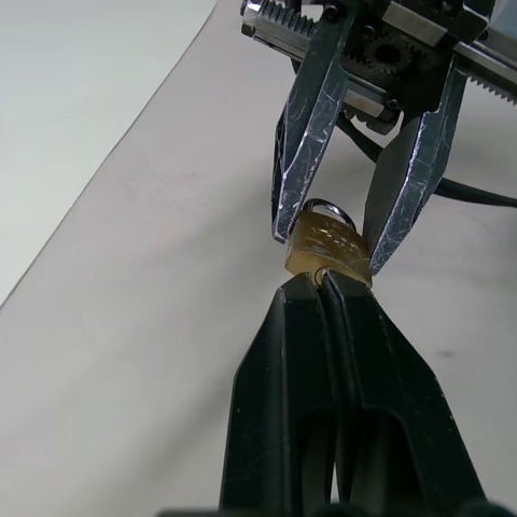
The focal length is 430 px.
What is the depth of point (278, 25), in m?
0.129
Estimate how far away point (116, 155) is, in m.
0.352
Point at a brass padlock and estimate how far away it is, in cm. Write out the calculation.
Position in the image: (325, 242)
Opposite edges: (289, 241), (366, 244)
Span in the image = sqrt((366 - 289)**2 + (244 - 241)**2) = 77 px
Physical span ~ 2.0 cm
Distance from the camera = focal length * physical span / span in the image = 430 * 2.0 / 77 = 11.2 cm
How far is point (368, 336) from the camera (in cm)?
7.0
